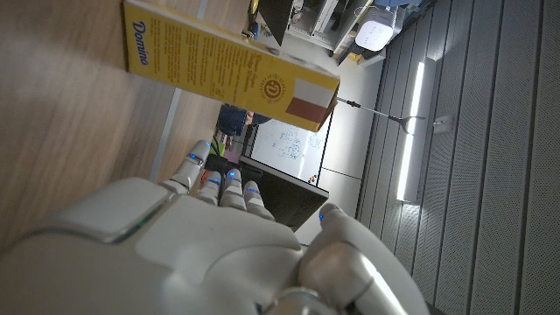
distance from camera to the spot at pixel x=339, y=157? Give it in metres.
2.857 m
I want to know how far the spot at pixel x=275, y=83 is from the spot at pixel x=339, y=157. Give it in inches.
111.6 in
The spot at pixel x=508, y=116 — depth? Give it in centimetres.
135.7 cm
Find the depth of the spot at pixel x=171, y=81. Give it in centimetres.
15.3 cm
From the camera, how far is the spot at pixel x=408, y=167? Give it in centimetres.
200.9 cm
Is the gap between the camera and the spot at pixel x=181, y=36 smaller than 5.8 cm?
no
